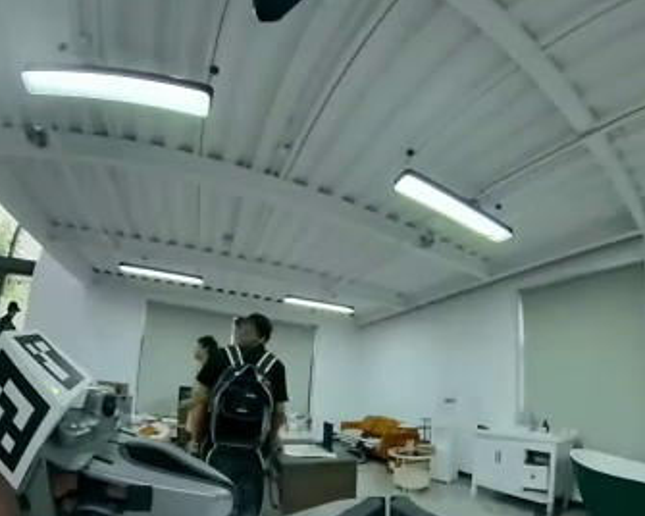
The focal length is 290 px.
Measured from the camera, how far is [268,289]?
5.14 m

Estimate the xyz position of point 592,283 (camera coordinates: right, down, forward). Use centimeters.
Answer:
(279.5, 7.8, 227.5)

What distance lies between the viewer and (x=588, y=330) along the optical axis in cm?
213.9

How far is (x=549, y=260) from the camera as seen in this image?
8.492 ft

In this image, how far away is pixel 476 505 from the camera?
6.215 ft

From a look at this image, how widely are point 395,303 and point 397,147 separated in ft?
10.25

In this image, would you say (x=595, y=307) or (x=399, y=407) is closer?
(x=595, y=307)

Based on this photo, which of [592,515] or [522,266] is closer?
[592,515]

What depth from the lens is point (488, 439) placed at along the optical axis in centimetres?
224.6

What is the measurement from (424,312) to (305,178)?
3123 mm

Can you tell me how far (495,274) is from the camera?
10.508ft

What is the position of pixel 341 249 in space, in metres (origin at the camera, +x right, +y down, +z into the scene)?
(0.232, -0.110, 3.688)

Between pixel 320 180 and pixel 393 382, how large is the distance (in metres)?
3.79

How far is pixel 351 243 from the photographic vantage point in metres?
3.52

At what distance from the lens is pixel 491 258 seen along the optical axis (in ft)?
10.79

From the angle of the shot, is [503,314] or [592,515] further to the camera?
[503,314]

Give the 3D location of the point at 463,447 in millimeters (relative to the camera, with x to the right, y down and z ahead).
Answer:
(1776, 2426, 2910)

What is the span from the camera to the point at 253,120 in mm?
2120

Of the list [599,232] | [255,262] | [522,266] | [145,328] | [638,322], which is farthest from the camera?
[145,328]

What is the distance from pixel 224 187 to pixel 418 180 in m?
1.54

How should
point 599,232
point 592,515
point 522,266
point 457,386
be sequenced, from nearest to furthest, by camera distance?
1. point 592,515
2. point 599,232
3. point 522,266
4. point 457,386

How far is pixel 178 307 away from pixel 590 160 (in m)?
6.21

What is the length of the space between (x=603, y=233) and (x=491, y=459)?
262.3 centimetres
